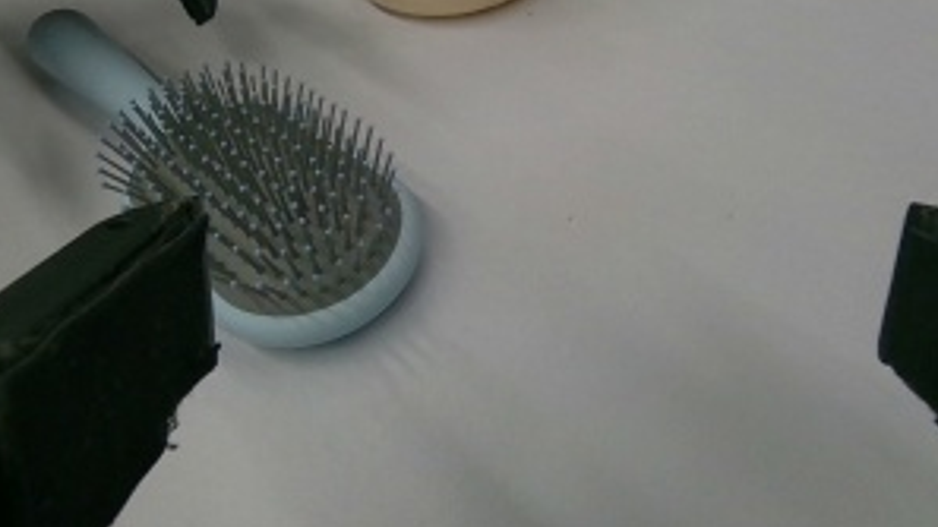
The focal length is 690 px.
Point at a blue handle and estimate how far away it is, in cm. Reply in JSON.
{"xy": [80, 55], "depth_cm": 28.1}
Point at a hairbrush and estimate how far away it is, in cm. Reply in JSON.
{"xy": [228, 137], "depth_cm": 21.8}
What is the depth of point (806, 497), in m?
0.16
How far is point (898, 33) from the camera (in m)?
0.28
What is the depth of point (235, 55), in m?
0.31
